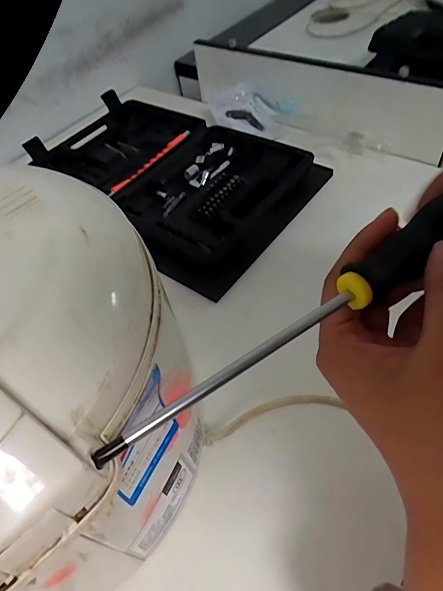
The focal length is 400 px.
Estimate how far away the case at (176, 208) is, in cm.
53.1
